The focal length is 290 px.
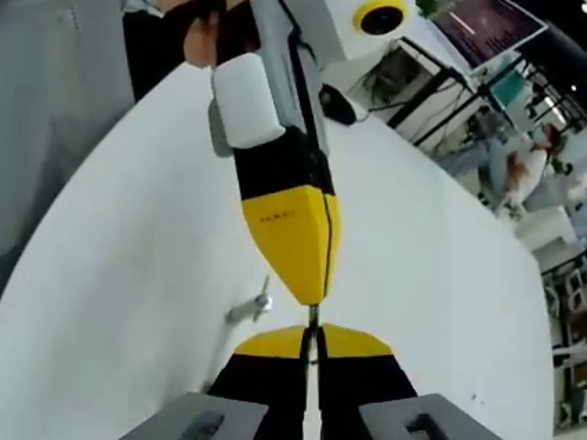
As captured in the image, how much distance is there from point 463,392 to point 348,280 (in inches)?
10.72

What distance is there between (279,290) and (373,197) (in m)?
0.215

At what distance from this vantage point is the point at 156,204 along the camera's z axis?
0.248 m

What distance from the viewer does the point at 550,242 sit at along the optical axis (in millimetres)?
2602

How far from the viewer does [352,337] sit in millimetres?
98

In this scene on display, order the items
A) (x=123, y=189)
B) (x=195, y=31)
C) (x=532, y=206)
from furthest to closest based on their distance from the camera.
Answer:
(x=532, y=206) → (x=123, y=189) → (x=195, y=31)

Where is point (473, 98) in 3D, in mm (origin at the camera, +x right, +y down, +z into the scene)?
(1140, -756, 1488)

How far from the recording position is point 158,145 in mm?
273

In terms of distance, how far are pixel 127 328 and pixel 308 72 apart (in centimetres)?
21.9

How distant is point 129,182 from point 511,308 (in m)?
0.756

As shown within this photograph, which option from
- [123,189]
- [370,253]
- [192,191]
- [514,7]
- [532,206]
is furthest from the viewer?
[532,206]

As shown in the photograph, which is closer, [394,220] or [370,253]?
[370,253]

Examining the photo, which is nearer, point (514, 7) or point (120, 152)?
point (120, 152)

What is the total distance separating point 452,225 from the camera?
512 millimetres

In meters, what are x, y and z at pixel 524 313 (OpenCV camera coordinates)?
(0.585, 0.258, 0.551)

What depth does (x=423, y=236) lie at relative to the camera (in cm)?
43.9

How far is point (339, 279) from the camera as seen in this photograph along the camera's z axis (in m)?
0.316

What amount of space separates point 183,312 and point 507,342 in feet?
1.994

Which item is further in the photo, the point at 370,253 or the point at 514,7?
the point at 514,7

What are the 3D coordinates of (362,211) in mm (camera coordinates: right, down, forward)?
(93, -11, 388)

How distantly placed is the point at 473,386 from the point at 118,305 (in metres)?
0.487

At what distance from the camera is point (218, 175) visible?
0.977 ft

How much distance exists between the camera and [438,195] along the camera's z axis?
0.535 metres
